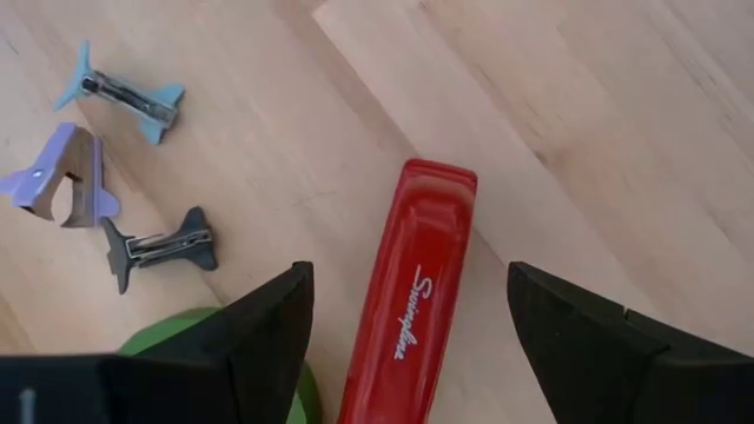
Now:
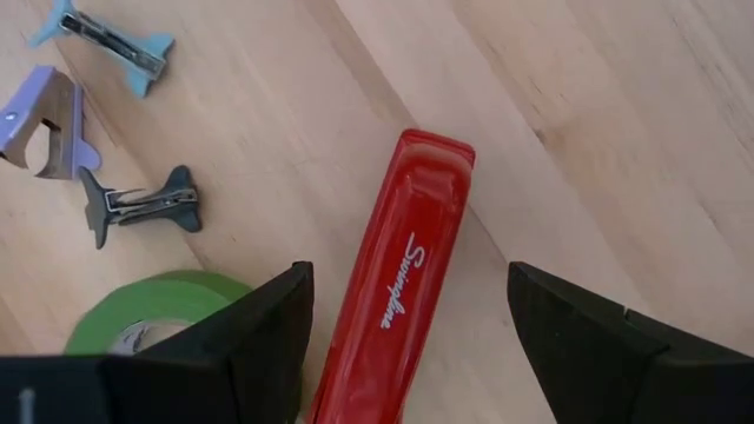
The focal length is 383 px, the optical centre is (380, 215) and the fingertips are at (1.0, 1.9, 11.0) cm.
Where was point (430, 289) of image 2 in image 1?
[441, 315]
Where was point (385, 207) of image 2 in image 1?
[393, 237]
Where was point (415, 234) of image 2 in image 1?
[421, 266]
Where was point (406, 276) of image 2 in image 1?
[416, 307]
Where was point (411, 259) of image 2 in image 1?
[419, 290]
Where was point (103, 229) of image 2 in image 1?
[125, 275]
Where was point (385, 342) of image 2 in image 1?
[401, 372]
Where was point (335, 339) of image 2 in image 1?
[351, 369]
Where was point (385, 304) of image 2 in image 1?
[397, 335]
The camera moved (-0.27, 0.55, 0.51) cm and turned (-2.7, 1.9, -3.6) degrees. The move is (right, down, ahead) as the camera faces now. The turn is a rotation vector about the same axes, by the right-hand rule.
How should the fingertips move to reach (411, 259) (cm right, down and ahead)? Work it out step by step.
Same point in image 1: (419, 290)
Lens distortion: small
With the camera's turn undone = (419, 290) rotated by (2.7, -1.9, 3.6) degrees = (402, 273)
Shift in y = 273 - 259 = 14 px
Pixels from centre = 273 - 215 = 58 px
Depth = (focal length * move down - pixels from centre * move ahead) / shift = (383 * 0.55 - 58 * 0.51) / 14 = (210.65 - 29.58) / 14 = 181.07 / 14 = 12.9 cm
Right of the camera = (x - centre x) * depth / focal length = (411 - 380) * 12.9 / 383 = 1.0 cm
Down from the camera = (y - centre y) * depth / focal length = (259 - 215) * 12.9 / 383 = 1.5 cm
From the fingertips = (right, down, depth) - fingertips = (1.0, 1.5, 12.9) - (1.0, 1.9, 11.0) = (0.0, -0.4, 1.9) cm
Between the fingers? no
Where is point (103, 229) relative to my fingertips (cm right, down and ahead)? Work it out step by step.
Same point in image 1: (125, 275)
Lens distortion: small
With the camera's turn undone = (125, 275) rotated by (2.7, -1.9, 3.6) degrees = (105, 241)
Shift in y = 241 - 229 = 12 px
Pixels from centre = 241 - 215 = 26 px
Depth = (focal length * move down - pixels from centre * move ahead) / shift = (383 * 0.55 - 26 * 0.51) / 12 = (210.65 - 13.26) / 12 = 197.39 / 12 = 16.4 cm
Right of the camera ≈ -12.0 cm
Down from the camera ≈ 0.6 cm
From the fingertips = (right, down, depth) - fingertips = (-12.0, 0.6, 16.4) - (1.0, 1.9, 11.0) = (-13.0, -1.3, 5.4) cm
Between the fingers? no
